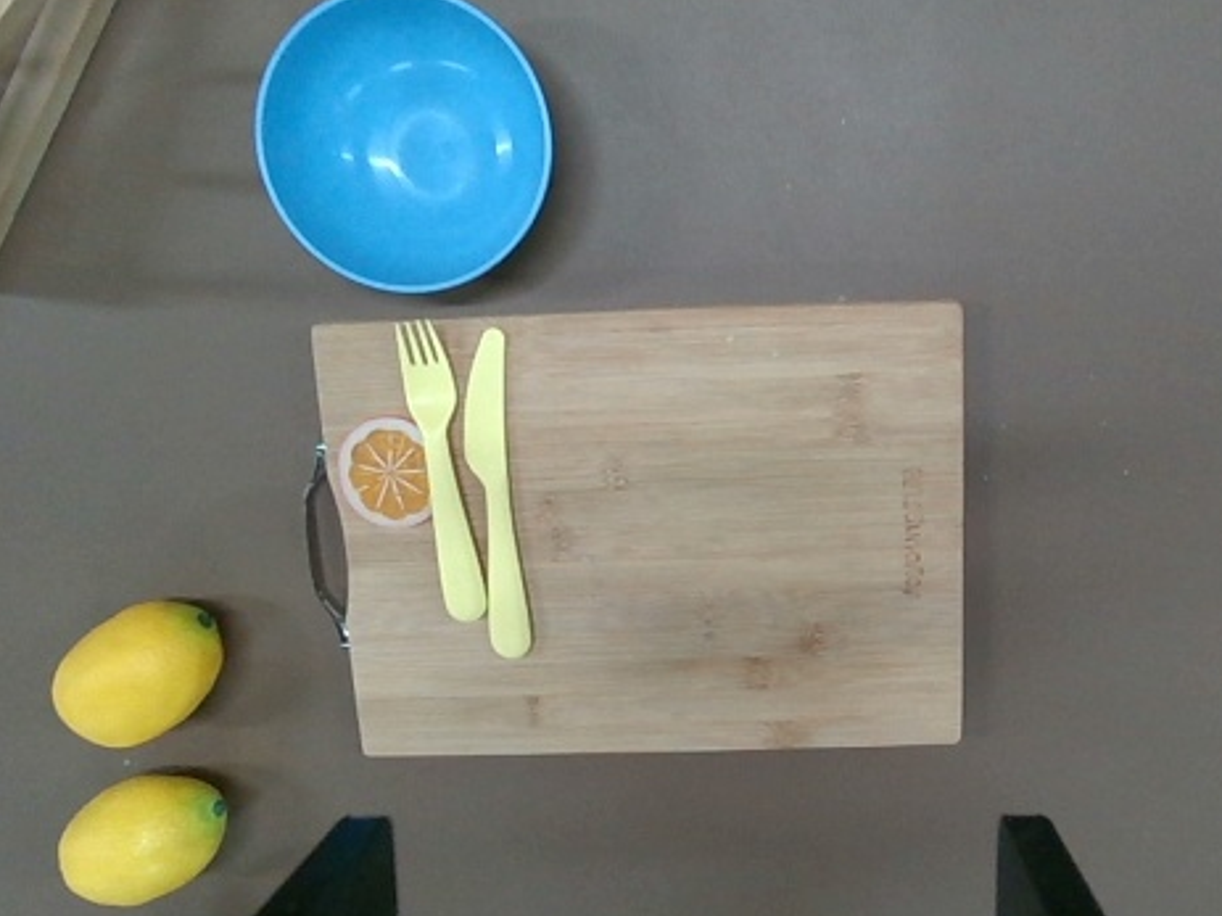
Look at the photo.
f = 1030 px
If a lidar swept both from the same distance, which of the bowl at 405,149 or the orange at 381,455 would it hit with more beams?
The bowl
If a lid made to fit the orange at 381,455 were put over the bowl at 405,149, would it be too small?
Yes
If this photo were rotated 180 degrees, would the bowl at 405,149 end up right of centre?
Yes
